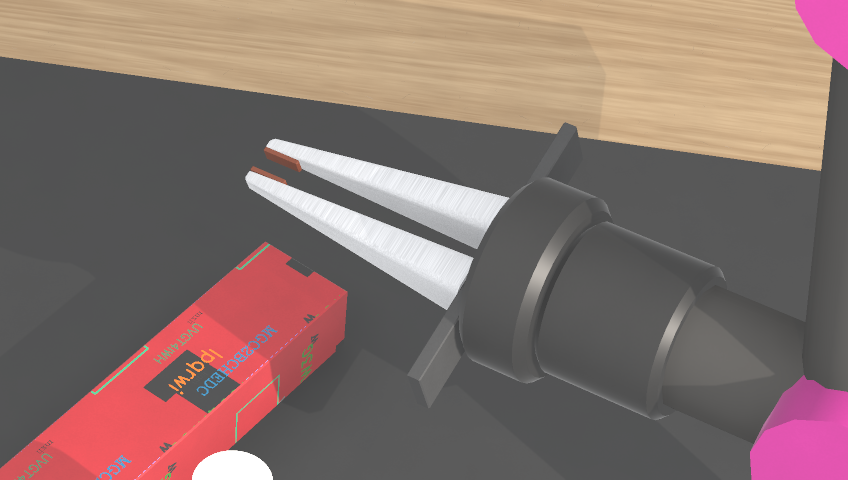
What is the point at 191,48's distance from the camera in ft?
8.146

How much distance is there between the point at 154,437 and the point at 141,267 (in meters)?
0.140

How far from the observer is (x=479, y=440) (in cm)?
119.0

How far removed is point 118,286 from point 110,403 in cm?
11.0

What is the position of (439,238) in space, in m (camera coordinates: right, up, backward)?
(0.007, 0.001, -1.276)

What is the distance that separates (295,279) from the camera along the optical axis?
1.200m

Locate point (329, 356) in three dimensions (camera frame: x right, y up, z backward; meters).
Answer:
(-0.044, -0.054, -1.217)

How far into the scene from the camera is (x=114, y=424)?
1.133 m

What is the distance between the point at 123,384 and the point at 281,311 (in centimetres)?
8.2

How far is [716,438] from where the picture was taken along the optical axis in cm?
120.0

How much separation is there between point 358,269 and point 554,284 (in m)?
0.295

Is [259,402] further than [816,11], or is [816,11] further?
[259,402]

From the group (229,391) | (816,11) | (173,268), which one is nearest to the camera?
(816,11)

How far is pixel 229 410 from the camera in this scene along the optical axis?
3.791 ft

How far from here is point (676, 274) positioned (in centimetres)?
96.7

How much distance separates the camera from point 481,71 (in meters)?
2.489

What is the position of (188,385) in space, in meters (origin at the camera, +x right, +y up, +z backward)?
(-0.103, -0.063, -1.151)

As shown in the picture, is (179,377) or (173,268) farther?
(173,268)

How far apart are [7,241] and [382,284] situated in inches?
7.07

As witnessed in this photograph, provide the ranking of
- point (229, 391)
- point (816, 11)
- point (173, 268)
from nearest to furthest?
point (816, 11) → point (229, 391) → point (173, 268)

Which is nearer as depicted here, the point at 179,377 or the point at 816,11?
the point at 816,11

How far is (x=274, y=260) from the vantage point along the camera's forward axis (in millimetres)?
1207

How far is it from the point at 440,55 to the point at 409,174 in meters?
1.476
